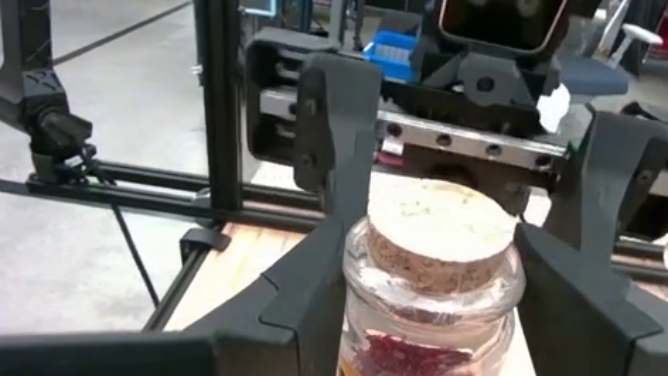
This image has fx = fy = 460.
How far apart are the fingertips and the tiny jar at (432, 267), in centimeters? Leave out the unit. 2.9
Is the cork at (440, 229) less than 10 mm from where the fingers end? No.
